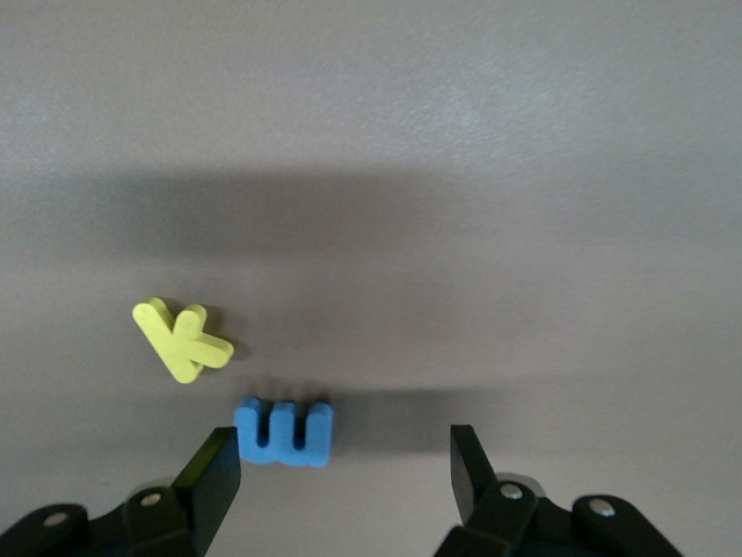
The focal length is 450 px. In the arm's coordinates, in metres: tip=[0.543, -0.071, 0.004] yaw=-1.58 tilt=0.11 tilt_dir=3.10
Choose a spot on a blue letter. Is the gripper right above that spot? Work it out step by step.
Blue letter: at (283, 432)
Spot straight below the gripper: (345, 426)
Gap right in the picture ≈ -0.023 m
Gap up in the picture ≈ 0.002 m
Picture right, in the arm's axes = (cos(yaw), sin(yaw)) = (cos(-1.58), sin(-1.58)) = (-0.009, -1.000)
Picture up, in the arm's axes = (-sin(yaw), cos(yaw)) = (1.000, -0.009)
Move = gap right × picture right + gap up × picture up = -0.023 × (-0.009, -1.000) + 0.002 × (1.000, -0.009) = (0.002, 0.023) m
New position = tip + move = (0.543, -0.071) + (0.002, 0.023) = (0.545, -0.048) m
Distance to move = √(0.002² + 0.023²) = 0.023 m
Lined up (within 0.02 m)? 0.023 ≥ 0.02, so no
